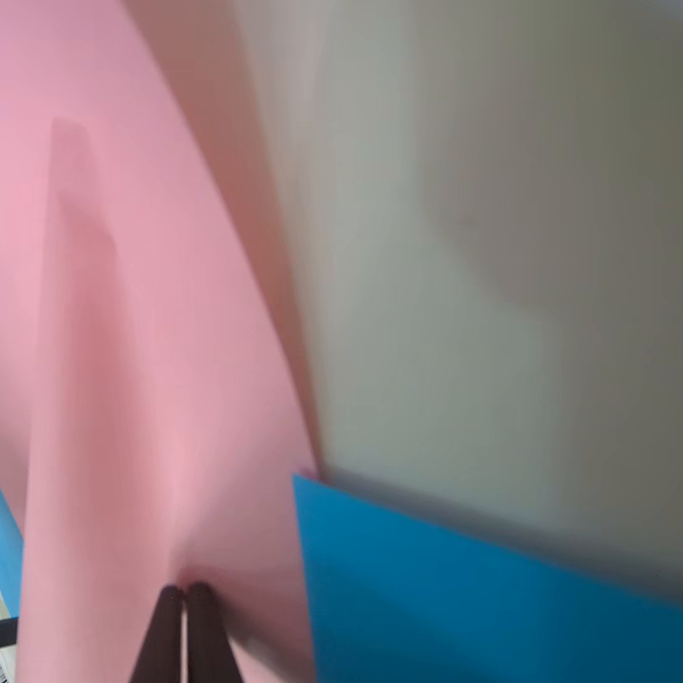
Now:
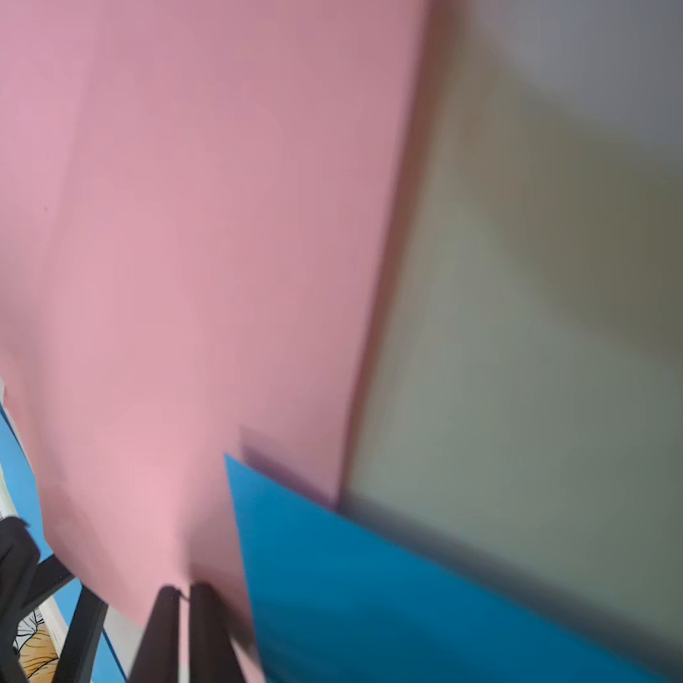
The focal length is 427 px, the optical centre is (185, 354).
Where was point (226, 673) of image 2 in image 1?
on the gripper
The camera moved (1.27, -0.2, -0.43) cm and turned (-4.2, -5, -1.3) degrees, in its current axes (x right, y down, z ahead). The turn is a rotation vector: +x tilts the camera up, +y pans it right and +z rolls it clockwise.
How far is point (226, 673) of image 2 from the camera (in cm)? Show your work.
Same point in image 1: it moves with the camera, so can't triangulate
Depth ≈ 6.7 cm
